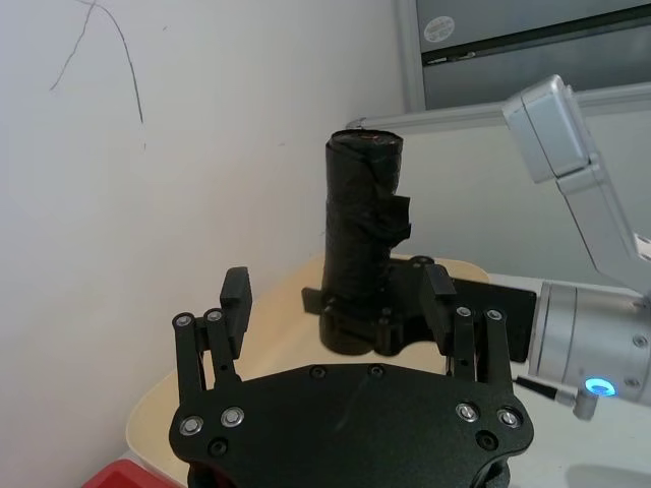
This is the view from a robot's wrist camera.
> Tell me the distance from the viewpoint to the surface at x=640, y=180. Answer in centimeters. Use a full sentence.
Along the camera's viewing axis, the surface at x=640, y=180 is 59.5 centimeters out.
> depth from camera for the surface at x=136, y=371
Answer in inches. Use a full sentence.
The estimated depth of the surface at x=136, y=371 from the camera is 17.1 inches.
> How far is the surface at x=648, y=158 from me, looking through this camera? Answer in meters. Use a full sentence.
The distance from the camera to the surface at x=648, y=158 is 0.580 meters.
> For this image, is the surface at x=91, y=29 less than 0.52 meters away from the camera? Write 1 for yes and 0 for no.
1
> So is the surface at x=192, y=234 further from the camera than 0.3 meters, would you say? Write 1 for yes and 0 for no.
1
